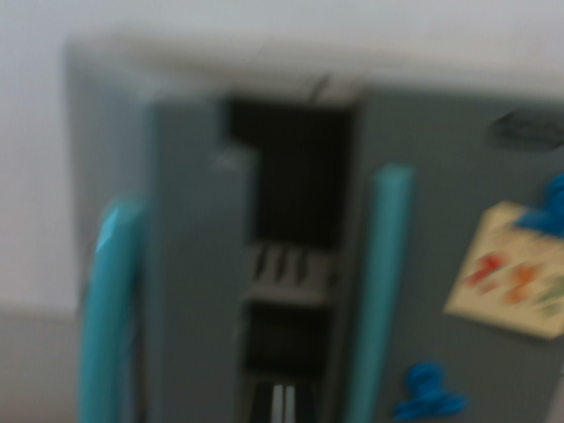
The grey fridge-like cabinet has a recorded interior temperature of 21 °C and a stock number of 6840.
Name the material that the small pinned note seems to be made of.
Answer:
Paper or thin card
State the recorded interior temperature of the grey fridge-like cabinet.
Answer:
The recorded interior temperature is 21 °C.
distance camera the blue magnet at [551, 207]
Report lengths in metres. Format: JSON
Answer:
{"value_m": 0.240}
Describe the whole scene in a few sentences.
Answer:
A grey fridge-like cabinet with teal handles stands against a pale wall, and one of its doors is open onto a dark interior. Blue clip-like pieces and a cream note with colourful marks are on the front of the other door. The image is somewhat blurry, and part of the gripper shows at the bottom edge.
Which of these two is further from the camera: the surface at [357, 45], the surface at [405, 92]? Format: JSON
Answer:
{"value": "surface at [357, 45]"}
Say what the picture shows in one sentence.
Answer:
The picture shows a slightly blurry view of a grey toy-like fridge with teal handles, an open door, and a note and blue pieces on its front.
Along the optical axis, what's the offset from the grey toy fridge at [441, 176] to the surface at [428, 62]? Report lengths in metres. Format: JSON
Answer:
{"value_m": 0.212}
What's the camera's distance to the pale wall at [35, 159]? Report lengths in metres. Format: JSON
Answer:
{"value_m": 0.518}
